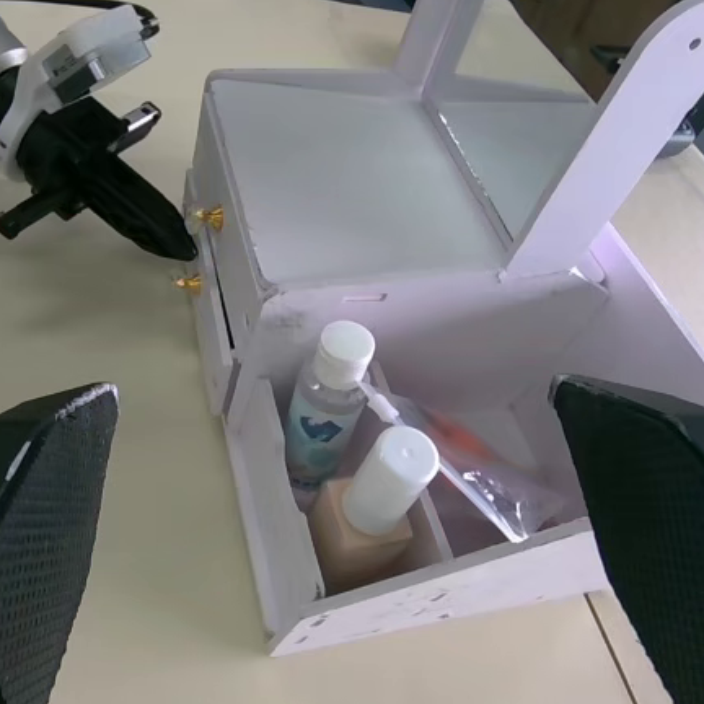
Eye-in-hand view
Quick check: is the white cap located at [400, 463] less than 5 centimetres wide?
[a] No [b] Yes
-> [b]
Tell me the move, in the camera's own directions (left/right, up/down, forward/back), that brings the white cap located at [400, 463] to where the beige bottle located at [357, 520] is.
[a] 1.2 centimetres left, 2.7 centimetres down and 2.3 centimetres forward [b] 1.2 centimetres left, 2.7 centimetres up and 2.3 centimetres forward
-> [a]
